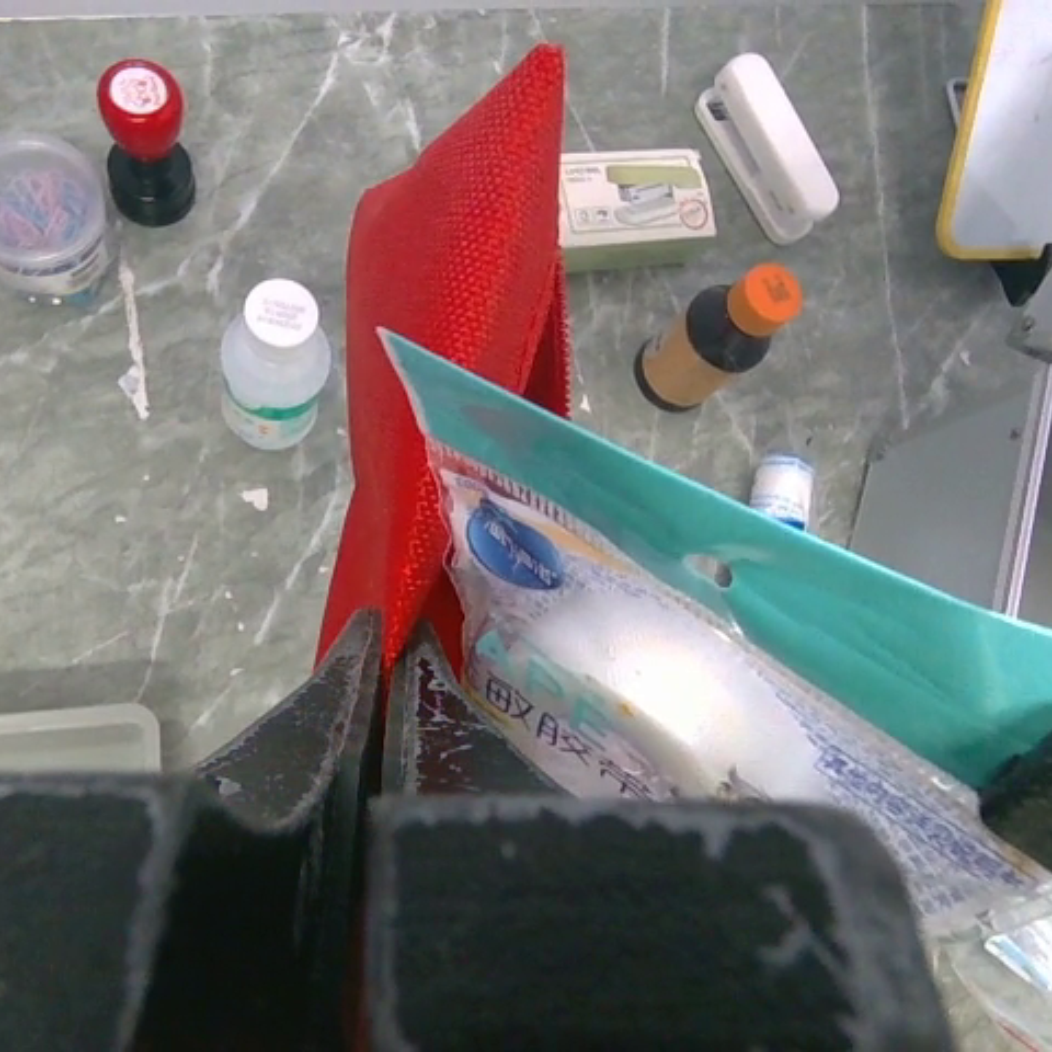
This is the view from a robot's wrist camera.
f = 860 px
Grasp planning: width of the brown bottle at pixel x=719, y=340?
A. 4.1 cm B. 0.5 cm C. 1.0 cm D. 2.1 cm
A
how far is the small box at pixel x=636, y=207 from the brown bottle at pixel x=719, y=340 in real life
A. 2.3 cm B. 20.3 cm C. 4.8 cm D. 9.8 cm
D
